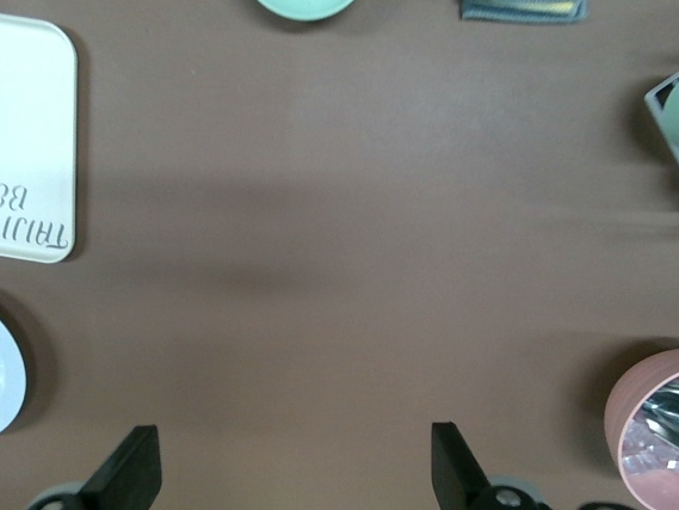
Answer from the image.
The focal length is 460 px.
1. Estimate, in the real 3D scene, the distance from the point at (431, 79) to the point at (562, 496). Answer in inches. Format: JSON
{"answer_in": 21.9}
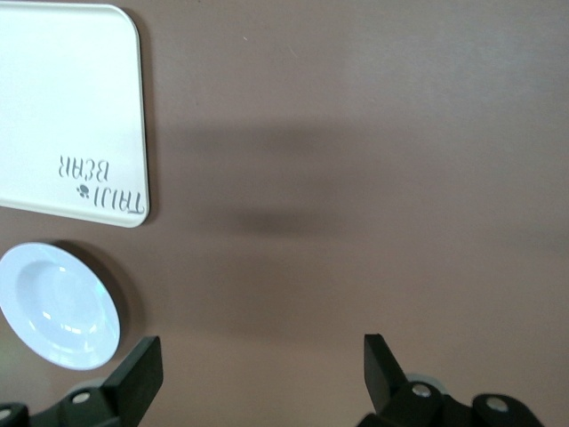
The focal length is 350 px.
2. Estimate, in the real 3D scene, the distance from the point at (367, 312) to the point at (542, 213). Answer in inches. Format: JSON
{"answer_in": 8.7}
